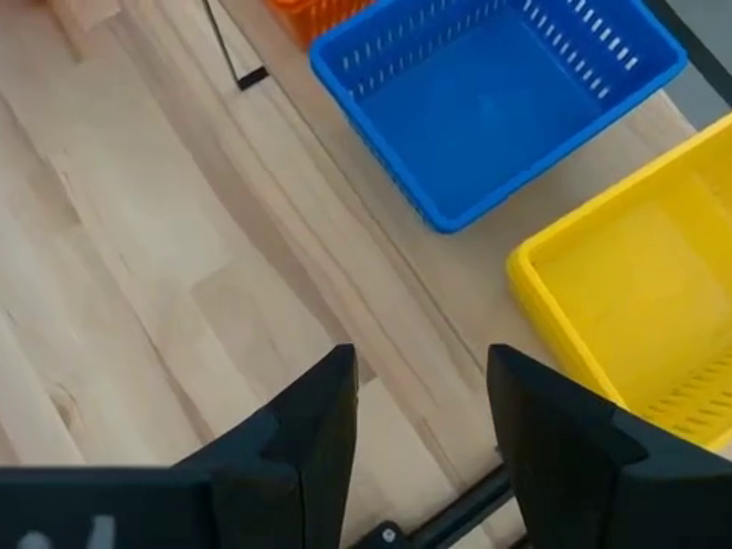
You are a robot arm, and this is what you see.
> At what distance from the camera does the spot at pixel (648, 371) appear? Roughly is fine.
26 cm
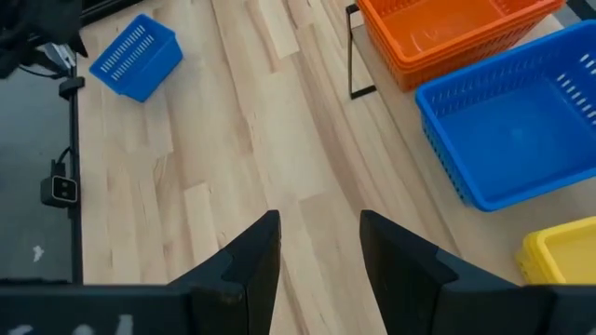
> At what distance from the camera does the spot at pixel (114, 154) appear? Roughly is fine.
57 cm
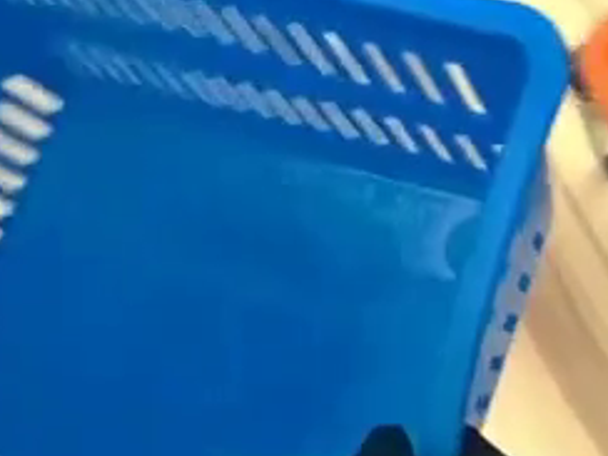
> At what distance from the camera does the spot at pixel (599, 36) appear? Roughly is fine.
18 cm
